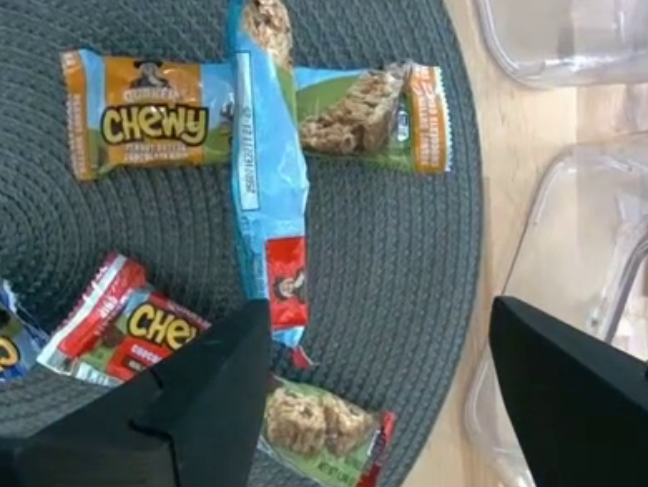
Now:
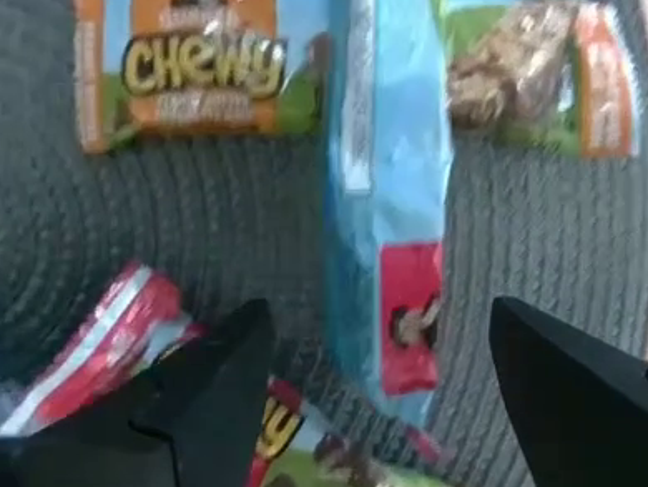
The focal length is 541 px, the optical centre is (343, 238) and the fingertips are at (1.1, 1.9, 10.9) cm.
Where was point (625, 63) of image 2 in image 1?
[444, 109]
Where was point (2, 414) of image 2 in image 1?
[34, 351]
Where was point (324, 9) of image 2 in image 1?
[231, 88]
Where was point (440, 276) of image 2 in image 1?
[304, 257]
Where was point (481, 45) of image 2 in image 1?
[338, 104]
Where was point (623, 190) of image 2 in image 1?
[454, 191]
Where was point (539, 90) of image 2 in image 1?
[380, 131]
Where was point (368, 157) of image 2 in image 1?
[255, 190]
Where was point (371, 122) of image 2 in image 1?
[255, 170]
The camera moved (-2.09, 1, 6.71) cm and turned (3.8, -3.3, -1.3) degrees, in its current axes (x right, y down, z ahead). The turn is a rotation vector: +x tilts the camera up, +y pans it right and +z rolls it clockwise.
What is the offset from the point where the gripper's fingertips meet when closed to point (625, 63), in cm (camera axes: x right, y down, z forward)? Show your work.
Same point in image 1: (444, 109)
Lens distortion: small
Without the rotation = (444, 109) rotated by (-3.8, 3.3, 1.3) degrees = (478, 148)
Disparity in x = 478 - 625 = -147 px
Pixels from centre = 478 - 343 = 135 px
Depth = (focal length × move right - pixels from centre × move ahead) / disparity = (541 × (-2.09) - 135 × 6.71) / (-147) = (-1130.69 - 905.85) / (-147) = -2036.54 / (-147) = 13.9 cm
Right of the camera = (x - centre x) × depth / focal length = (625 - 343) × 13.9 / 541 = 7.2 cm
Down from the camera = (y - centre y) × depth / focal length = (63 - 238) × 13.9 / 541 = -4.5 cm
From the fingertips = (right, down, depth) - fingertips = (7.2, -4.5, 13.9) - (1.1, 1.9, 10.9) = (6.1, -6.4, 3.0) cm
Between the fingers? no
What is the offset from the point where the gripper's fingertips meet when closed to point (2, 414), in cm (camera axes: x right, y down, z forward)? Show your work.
Same point in image 1: (34, 351)
Lens distortion: small
Without the rotation = (34, 351) rotated by (-3.8, 3.3, 1.3) degrees = (67, 378)
Disparity in x = 67 - 2 = 65 px
Pixels from centre = 67 - 343 = -276 px
Depth = (focal length × move right - pixels from centre × move ahead) / disparity = (541 × (-2.09) - (-276) × 6.71) / 65 = (-1130.69 - (-1851.96)) / 65 = 721.27 / 65 = 11.1 cm
Right of the camera = (x - centre x) × depth / focal length = (2 - 343) × 11.1 / 541 = -7.0 cm
Down from the camera = (y - centre y) × depth / focal length = (414 - 238) × 11.1 / 541 = 3.6 cm
From the fingertips = (right, down, depth) - fingertips = (-7.0, 3.6, 11.1) - (1.1, 1.9, 10.9) = (-8.1, 1.7, 0.2) cm
Between the fingers? no
